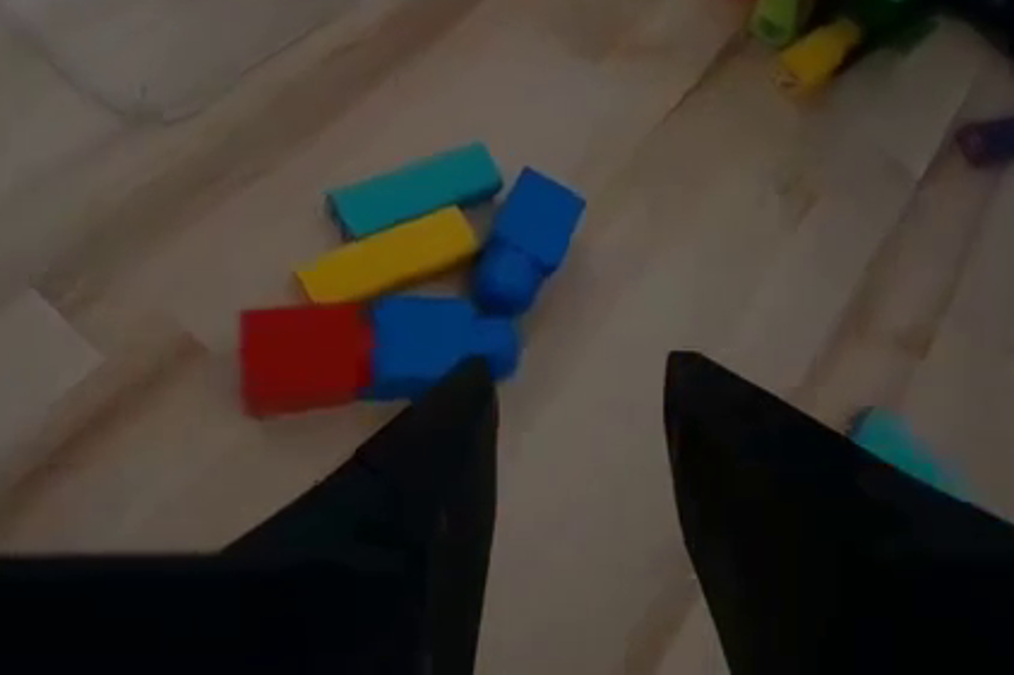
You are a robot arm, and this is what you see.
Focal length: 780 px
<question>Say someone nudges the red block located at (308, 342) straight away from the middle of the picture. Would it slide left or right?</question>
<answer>left</answer>
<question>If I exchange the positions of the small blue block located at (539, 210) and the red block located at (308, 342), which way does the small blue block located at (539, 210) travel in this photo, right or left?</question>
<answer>left</answer>
